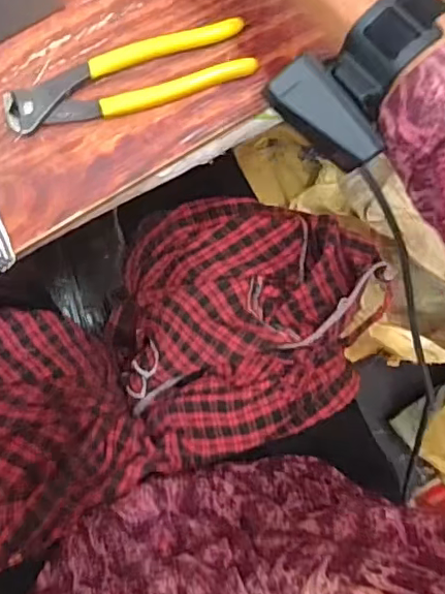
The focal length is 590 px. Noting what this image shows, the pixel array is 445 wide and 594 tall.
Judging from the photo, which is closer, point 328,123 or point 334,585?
point 334,585

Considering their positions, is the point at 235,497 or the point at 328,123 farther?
the point at 235,497

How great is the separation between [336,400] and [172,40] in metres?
0.334

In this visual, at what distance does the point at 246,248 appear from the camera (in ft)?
1.799

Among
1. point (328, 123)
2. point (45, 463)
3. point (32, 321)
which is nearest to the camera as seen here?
point (328, 123)

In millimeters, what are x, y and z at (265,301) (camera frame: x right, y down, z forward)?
(38, 2, 545)

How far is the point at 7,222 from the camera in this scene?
0.372 meters

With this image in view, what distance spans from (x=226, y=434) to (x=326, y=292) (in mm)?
151

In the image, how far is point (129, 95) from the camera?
0.374m

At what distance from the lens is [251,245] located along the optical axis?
550 millimetres

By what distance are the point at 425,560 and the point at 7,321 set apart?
1.307 feet

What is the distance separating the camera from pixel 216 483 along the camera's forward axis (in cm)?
46.4

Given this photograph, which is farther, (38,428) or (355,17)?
(38,428)

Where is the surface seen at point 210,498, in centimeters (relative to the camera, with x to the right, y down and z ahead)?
(-1.1, 14.7, 46.3)

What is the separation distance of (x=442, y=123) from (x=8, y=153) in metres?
0.264

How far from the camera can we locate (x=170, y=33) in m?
0.380

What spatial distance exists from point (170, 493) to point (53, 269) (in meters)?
0.620

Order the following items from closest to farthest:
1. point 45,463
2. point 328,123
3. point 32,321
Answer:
point 328,123, point 45,463, point 32,321

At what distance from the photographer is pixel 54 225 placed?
0.380 metres

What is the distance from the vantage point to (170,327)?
1.844 feet

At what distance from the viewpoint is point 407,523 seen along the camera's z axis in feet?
1.051

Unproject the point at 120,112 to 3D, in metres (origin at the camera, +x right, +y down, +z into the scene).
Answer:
(-0.067, -0.122, 0.374)

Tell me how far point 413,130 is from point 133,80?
0.186 meters
